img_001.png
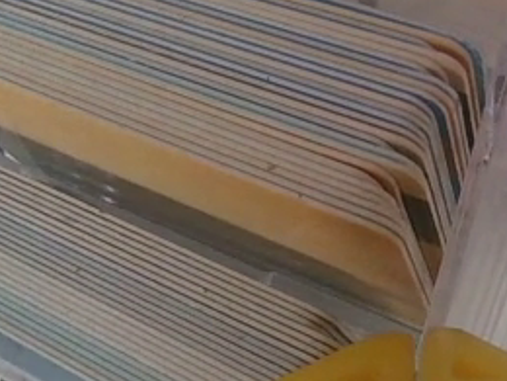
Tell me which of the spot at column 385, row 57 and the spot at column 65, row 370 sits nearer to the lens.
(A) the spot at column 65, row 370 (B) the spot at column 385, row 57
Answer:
(B)
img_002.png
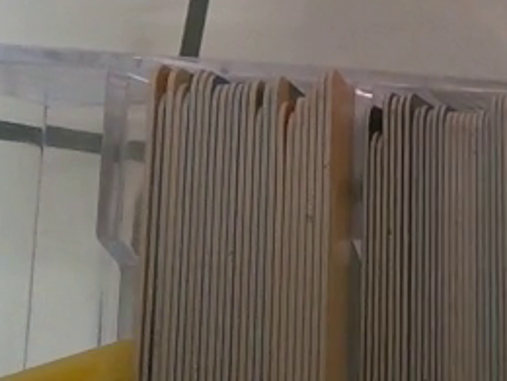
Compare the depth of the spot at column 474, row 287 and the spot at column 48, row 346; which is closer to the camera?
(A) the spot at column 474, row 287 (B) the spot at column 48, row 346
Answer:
(A)
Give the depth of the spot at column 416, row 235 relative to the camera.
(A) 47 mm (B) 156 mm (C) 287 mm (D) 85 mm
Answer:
(D)
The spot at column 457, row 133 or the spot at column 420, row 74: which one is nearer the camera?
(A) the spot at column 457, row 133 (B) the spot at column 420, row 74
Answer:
(A)
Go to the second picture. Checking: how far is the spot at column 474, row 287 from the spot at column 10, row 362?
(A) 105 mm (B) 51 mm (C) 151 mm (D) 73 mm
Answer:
(A)
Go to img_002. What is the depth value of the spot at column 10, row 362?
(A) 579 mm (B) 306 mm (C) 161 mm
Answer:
(C)
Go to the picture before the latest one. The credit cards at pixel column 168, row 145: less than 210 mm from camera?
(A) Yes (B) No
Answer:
(A)
